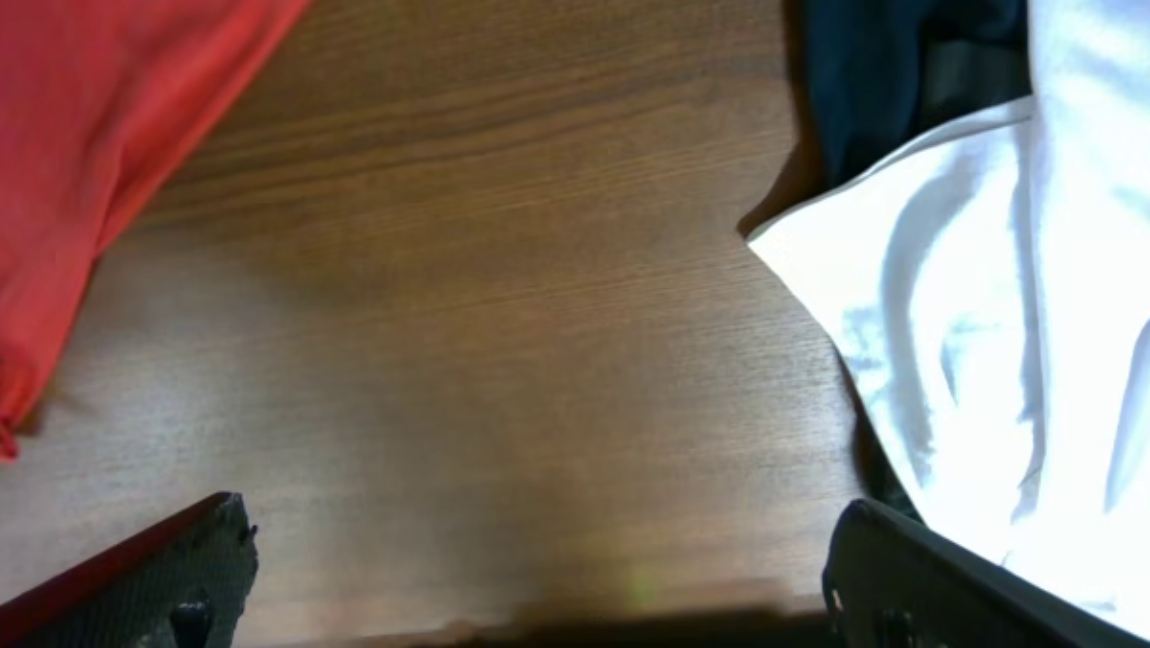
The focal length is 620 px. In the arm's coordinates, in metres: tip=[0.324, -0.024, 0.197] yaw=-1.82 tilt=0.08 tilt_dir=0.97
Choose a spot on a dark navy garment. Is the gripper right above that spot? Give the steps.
Dark navy garment: at (882, 37)
Spot straight below the gripper: (579, 201)
Error right in the image: about 0.111 m
Error up in the image: about 0.071 m
Image right, in the arm's axes = (cos(yaw), sin(yaw)) = (cos(-1.82), sin(-1.82)) = (-0.247, -0.969)
Image up, in the arm's axes = (-sin(yaw), cos(yaw)) = (0.969, -0.247)
Move = error right * image right + error up * image up = 0.111 * (-0.247, -0.969) + 0.071 * (0.969, -0.247) = (0.041, -0.125) m
Goal = tip + move = (0.324, -0.024) + (0.041, -0.125) = (0.365, -0.149) m
Distance to move = sqrt(0.041^2 + (-0.125)^2) = 0.132 m
Lined up (within 0.02 m)? 0.132 >= 0.02, so no
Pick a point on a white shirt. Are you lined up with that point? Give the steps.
White shirt: at (968, 344)
Spot straight below the gripper: (579, 201)
Error right in the image: about 0.161 m
Error up in the image: about -0.044 m
Image right, in the arm's axes = (cos(yaw), sin(yaw)) = (cos(-1.82), sin(-1.82)) = (-0.247, -0.969)
Image up, in the arm's axes = (-sin(yaw), cos(yaw)) = (0.969, -0.247)
Move = error right * image right + error up * image up = 0.161 * (-0.247, -0.969) + (-0.044) * (0.969, -0.247) = (-0.082, -0.145) m
Goal = tip + move = (0.324, -0.024) + (-0.082, -0.145) = (0.242, -0.169) m
Distance to move = sqrt((-0.082)^2 + (-0.145)^2) = 0.167 m
Lined up (within 0.02 m)? 0.167 >= 0.02, so no
